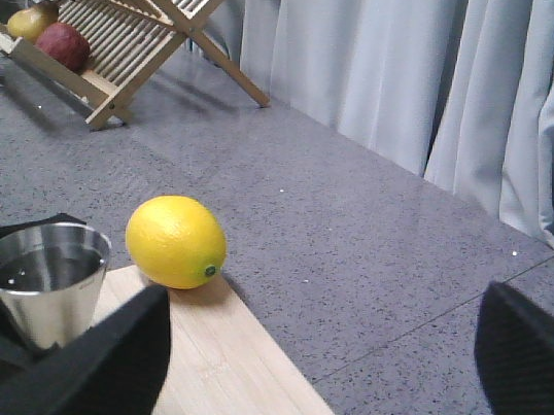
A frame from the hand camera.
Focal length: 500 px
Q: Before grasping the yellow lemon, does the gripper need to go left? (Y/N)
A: Y
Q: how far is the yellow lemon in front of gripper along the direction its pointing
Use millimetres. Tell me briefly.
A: The yellow lemon: 223 mm.
